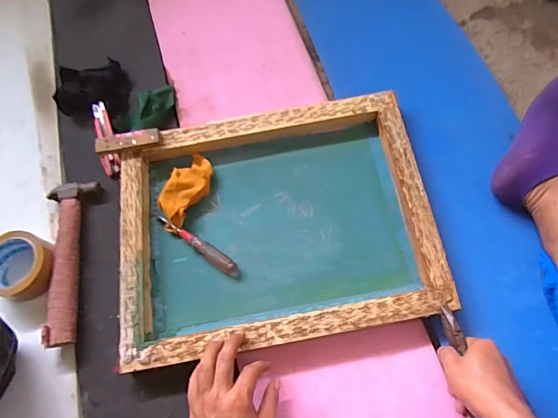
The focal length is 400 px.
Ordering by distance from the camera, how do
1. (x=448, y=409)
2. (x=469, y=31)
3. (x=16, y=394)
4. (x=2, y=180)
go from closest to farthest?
1. (x=448, y=409)
2. (x=16, y=394)
3. (x=2, y=180)
4. (x=469, y=31)

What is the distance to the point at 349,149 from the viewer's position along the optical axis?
0.677 m

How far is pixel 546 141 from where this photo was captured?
57.0 cm

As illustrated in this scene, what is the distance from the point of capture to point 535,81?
0.695m

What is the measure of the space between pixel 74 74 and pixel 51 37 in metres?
0.127

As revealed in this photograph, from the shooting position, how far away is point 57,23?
0.805m

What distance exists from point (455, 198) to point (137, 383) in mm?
547

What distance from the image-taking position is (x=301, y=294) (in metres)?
0.605

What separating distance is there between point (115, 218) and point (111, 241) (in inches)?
1.40

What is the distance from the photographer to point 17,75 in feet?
2.528

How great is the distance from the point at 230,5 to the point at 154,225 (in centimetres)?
46.8

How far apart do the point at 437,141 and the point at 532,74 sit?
9.34 inches

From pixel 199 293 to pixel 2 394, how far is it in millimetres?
299

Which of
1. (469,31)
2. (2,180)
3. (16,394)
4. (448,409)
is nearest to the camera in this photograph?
(448,409)

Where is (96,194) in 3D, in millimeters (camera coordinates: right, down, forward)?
(-292, -24, 663)

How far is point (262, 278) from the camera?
612 mm

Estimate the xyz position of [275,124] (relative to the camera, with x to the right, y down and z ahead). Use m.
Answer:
(-0.005, -0.140, 0.668)

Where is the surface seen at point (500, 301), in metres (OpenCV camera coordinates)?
(0.322, 0.134, 0.570)

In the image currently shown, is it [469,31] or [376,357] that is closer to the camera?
[376,357]

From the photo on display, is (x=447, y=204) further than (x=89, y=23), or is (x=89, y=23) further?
(x=89, y=23)

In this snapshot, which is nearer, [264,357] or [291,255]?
[264,357]

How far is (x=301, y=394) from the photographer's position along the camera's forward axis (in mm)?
549

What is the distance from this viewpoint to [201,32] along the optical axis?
793mm
